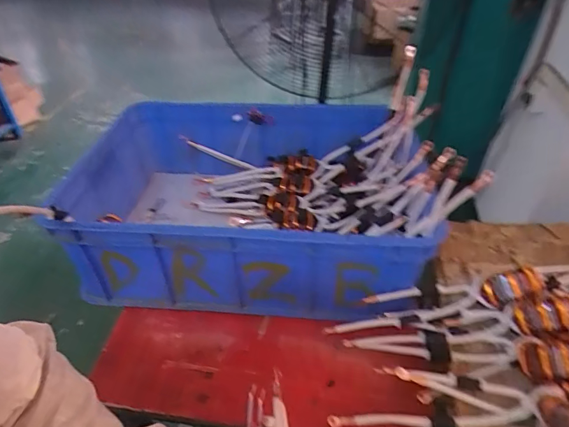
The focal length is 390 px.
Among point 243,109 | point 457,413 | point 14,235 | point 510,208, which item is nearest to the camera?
point 457,413

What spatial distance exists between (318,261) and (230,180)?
37.6 centimetres

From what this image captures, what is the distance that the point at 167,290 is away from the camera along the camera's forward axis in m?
0.673

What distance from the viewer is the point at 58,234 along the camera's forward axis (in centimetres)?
58.2

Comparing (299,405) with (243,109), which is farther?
(243,109)

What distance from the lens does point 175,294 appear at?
2.230 feet

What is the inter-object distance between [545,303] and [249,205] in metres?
0.520

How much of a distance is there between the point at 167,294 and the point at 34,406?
351 mm

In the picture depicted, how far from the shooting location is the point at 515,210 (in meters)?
1.382

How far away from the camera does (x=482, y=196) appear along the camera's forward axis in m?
1.456

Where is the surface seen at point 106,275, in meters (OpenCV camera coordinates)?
(-0.299, 0.103, 0.647)

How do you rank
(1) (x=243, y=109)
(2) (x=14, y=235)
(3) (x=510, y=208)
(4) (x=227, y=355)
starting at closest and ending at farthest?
(4) (x=227, y=355)
(1) (x=243, y=109)
(3) (x=510, y=208)
(2) (x=14, y=235)

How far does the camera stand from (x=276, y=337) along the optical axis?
0.640 metres

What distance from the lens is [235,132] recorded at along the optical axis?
2.803 feet

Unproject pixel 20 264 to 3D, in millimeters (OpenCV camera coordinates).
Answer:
(-1353, 258, 1962)

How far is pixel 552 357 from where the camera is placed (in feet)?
1.645

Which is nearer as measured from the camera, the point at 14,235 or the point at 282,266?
the point at 282,266

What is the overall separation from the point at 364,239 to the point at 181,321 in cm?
34.9

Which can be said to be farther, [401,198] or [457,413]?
[401,198]

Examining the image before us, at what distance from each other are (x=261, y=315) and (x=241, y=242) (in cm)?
17.6

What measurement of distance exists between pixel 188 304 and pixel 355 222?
0.321 meters

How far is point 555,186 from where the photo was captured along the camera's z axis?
1278mm

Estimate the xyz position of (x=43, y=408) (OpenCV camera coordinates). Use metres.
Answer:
(-0.211, 0.170, 0.335)
